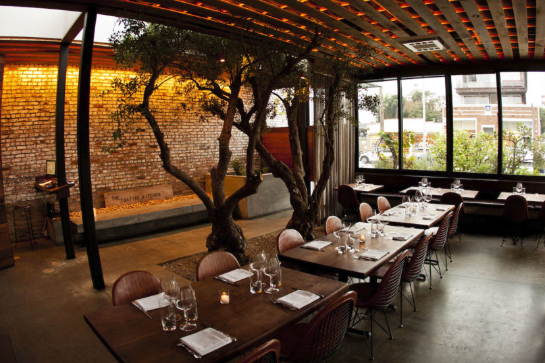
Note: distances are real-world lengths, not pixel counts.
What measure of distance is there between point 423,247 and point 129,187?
7298 mm

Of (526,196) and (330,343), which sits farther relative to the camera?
(526,196)

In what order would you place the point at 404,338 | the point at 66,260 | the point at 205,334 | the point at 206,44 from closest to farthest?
1. the point at 205,334
2. the point at 404,338
3. the point at 206,44
4. the point at 66,260

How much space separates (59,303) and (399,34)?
6329mm

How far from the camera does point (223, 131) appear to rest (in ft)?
20.1

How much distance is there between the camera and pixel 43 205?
27.5 ft

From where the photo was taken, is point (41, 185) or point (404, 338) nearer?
point (404, 338)

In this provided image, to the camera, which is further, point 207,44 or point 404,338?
point 207,44

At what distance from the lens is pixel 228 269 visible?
13.1 feet

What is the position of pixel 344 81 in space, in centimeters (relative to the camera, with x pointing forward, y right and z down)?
(838, 161, -223)

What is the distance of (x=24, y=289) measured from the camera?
5.78 m

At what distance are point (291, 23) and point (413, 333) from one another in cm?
443

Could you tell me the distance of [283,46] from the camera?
655 cm

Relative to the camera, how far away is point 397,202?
9.30 meters

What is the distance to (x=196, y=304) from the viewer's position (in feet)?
9.96

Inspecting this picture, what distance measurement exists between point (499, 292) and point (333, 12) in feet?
14.4

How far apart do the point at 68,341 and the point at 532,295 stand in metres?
5.61

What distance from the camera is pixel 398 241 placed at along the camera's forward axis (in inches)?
182

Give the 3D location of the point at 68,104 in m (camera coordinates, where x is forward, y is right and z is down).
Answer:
(8.59, -4.33, -1.65)

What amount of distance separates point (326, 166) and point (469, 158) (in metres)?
4.12

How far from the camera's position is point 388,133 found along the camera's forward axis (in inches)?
395

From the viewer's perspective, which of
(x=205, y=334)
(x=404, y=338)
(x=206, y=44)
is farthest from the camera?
(x=206, y=44)

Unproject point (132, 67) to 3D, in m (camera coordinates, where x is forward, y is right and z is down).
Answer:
(6.82, -2.39, -1.97)
